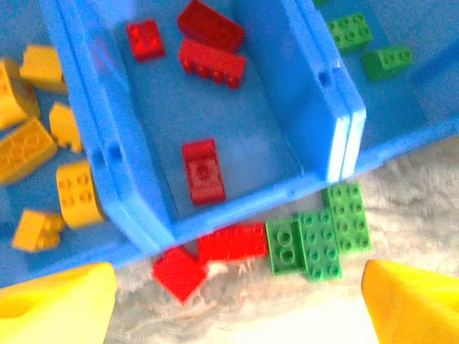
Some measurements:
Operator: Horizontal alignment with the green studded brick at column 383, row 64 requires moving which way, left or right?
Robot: Right
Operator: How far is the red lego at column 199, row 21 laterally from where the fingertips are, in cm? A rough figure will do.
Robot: Left 4 cm
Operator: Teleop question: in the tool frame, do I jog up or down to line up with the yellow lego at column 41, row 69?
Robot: Up
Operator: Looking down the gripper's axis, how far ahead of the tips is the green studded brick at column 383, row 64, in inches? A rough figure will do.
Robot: 9 in
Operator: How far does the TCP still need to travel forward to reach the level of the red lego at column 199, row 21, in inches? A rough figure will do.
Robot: 10 in
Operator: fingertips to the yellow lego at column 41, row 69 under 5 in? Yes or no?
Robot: No
